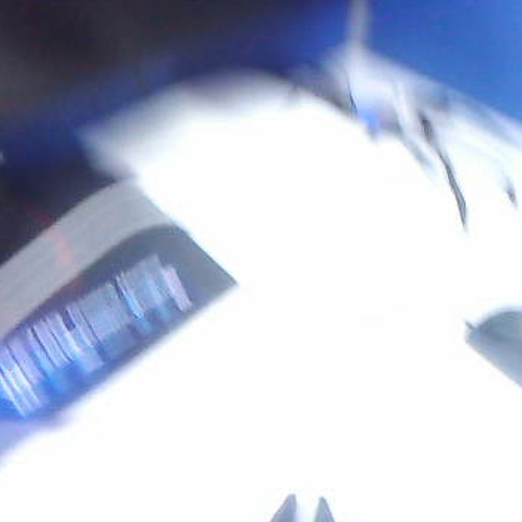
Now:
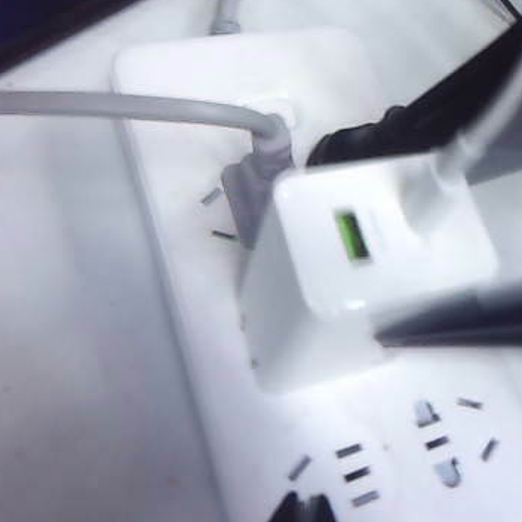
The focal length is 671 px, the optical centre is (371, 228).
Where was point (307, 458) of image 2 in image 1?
out of view
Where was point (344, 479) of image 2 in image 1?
out of view
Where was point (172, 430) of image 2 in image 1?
out of view
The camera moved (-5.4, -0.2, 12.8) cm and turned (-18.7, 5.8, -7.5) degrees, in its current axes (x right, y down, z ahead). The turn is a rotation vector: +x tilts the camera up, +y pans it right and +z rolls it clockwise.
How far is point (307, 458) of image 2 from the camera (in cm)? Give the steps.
In image 1: out of view, so can't triangulate
Depth by eye ≈ 17.7 cm
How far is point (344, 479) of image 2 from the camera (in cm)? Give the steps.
In image 1: out of view, so can't triangulate
Depth by eye ≈ 17.7 cm
